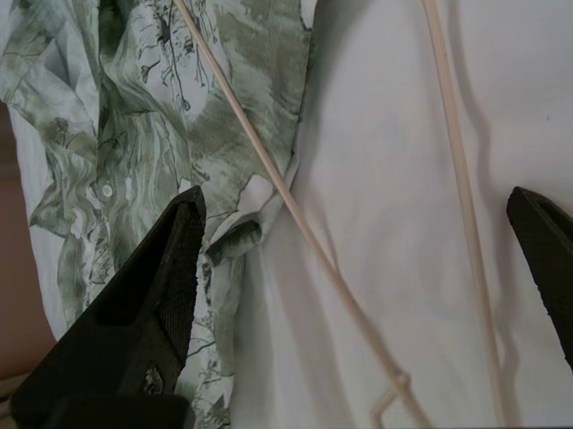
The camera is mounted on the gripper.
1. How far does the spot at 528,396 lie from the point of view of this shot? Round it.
12 cm
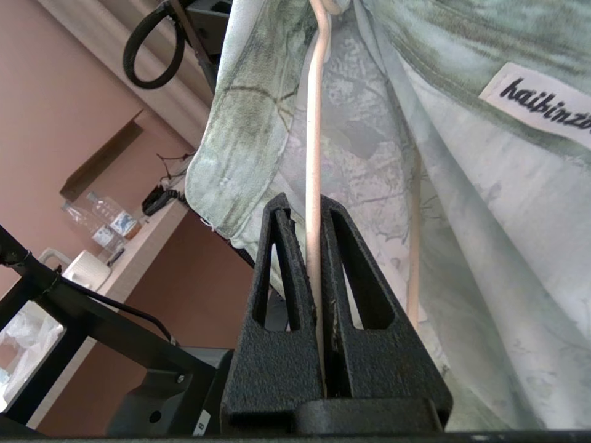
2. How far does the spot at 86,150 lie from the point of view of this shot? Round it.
133 cm
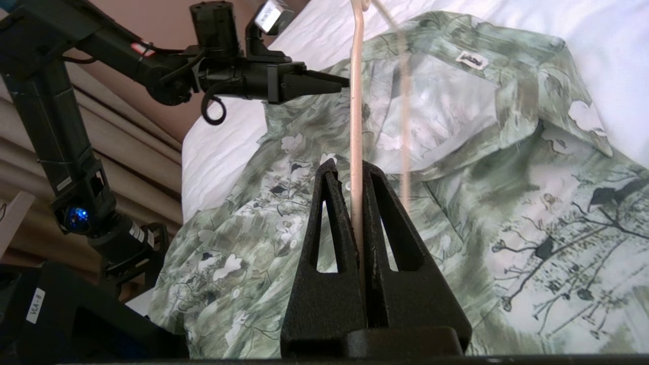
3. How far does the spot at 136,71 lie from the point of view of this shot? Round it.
43 cm
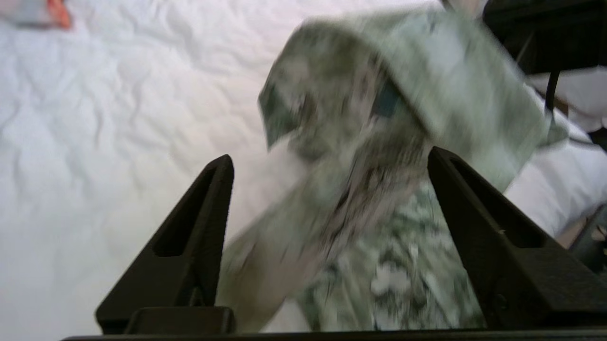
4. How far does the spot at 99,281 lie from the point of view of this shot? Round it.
40 cm
